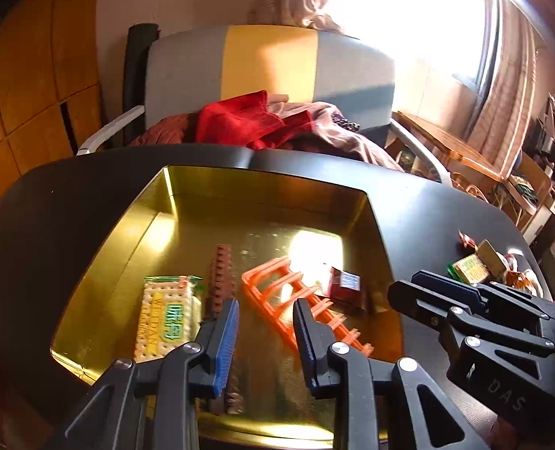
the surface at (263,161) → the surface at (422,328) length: 38 cm
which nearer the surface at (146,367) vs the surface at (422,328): the surface at (146,367)
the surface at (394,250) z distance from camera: 29 cm
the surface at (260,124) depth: 64 cm
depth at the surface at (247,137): 61 cm
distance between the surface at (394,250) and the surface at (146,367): 32 cm
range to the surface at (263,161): 43 cm
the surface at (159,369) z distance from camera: 6 cm
